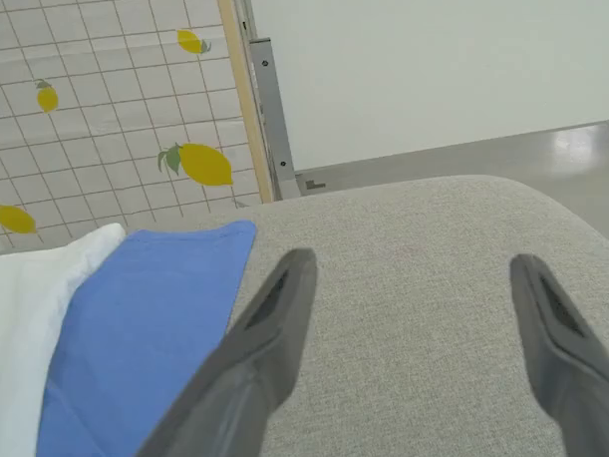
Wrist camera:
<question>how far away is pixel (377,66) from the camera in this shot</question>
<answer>It's roughly 101.9 cm from the lens.</answer>
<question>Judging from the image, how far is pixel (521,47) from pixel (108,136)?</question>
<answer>Just about 84.8 cm.</answer>
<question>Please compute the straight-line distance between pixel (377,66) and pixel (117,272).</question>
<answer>Around 79.5 cm.</answer>
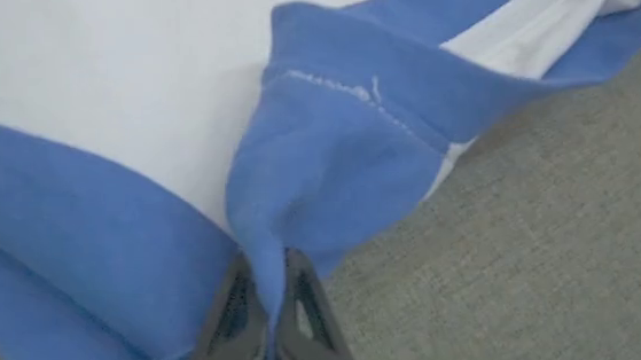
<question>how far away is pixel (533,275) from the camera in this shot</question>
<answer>It's roughly 16.7 cm from the lens.</answer>
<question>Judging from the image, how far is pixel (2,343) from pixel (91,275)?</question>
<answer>Just about 2.4 cm.</answer>
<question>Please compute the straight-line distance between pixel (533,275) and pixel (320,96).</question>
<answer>Around 8.9 cm.</answer>
